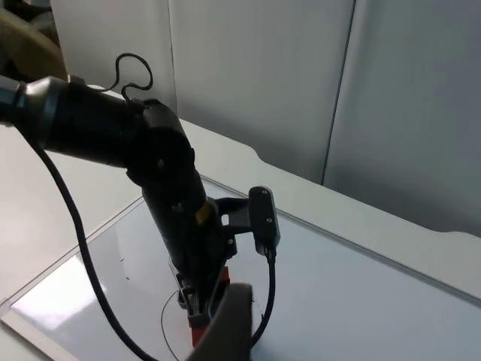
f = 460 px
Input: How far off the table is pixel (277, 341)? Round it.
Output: 0 centimeters
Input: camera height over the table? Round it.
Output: 51 centimeters
